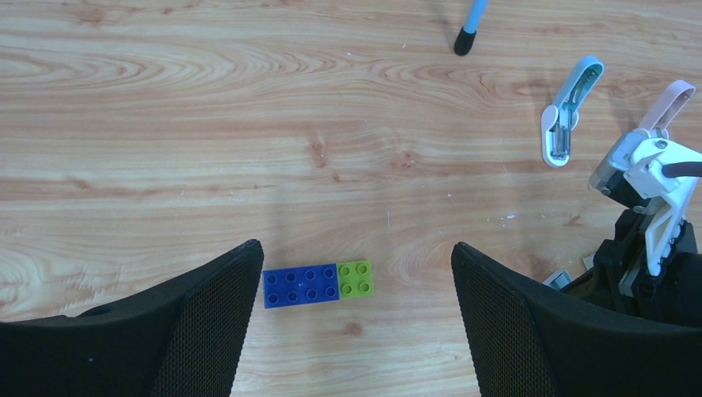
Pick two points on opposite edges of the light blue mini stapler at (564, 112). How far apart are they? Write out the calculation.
True size ≈ 11.1 cm
Edge pixels: (545, 162), (587, 56)
Size in pixels = sqrt((587 - 545)^2 + (162 - 56)^2) = 114 px
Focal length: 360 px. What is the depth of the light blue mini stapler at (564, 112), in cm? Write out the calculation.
Distance from the camera = focal length * true size / size in pixels = 360 * 11.1 / 114 = 35.1 cm
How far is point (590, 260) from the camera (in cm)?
37.3
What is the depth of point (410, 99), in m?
0.383
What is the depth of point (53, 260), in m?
0.295
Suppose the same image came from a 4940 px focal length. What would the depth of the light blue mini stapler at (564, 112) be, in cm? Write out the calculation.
Distance from the camera = focal length * true size / size in pixels = 4940 * 11.1 / 114 = 481.0 cm
